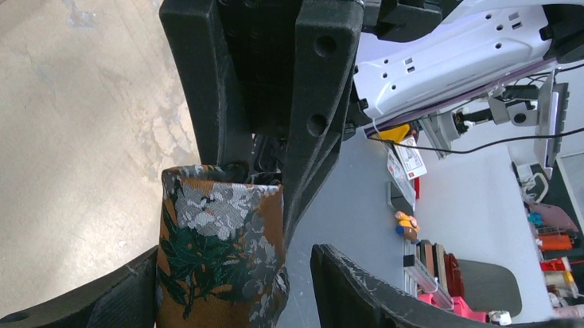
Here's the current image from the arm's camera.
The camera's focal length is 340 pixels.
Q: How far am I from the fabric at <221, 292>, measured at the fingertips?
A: It measures 3.6 cm.
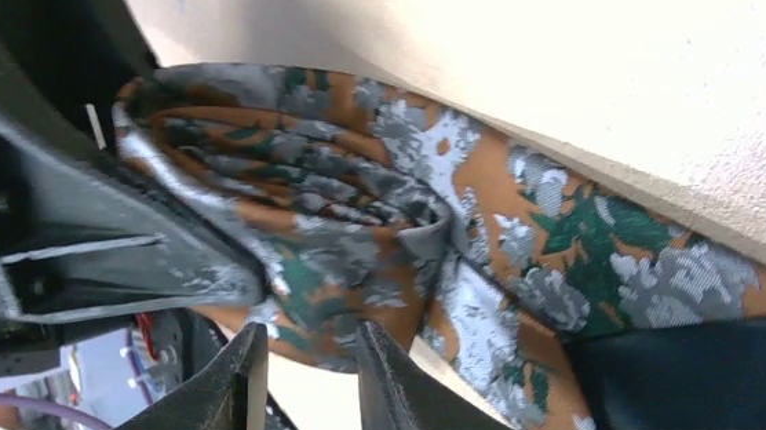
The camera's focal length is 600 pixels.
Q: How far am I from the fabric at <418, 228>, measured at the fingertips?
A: It measures 4.1 cm.
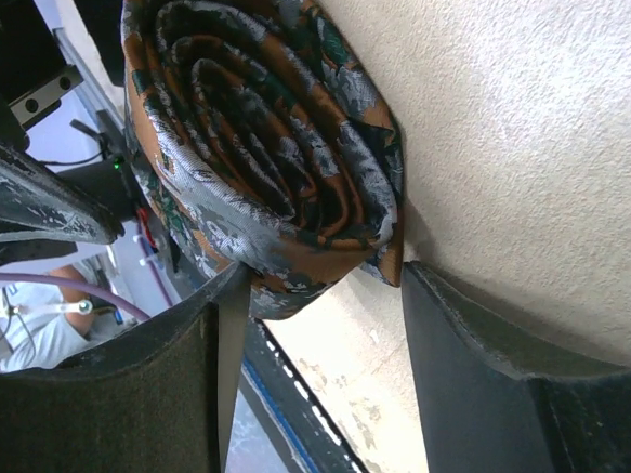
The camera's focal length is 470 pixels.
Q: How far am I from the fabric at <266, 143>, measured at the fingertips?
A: It measures 4.3 cm.
